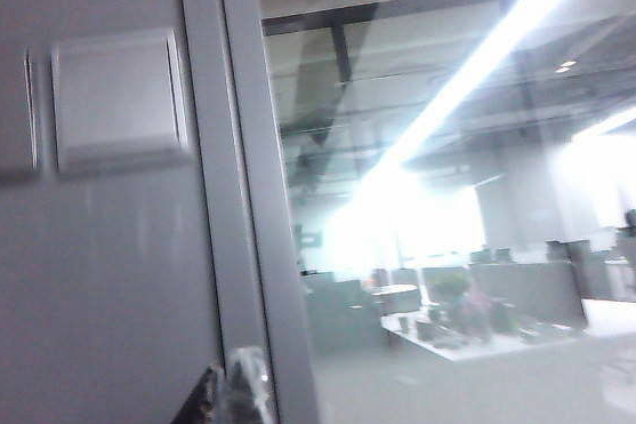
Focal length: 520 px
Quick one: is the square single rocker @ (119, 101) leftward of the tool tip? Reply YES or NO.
YES
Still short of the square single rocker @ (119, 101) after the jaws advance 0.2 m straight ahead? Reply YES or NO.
YES
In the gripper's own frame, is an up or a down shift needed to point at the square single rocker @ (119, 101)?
down
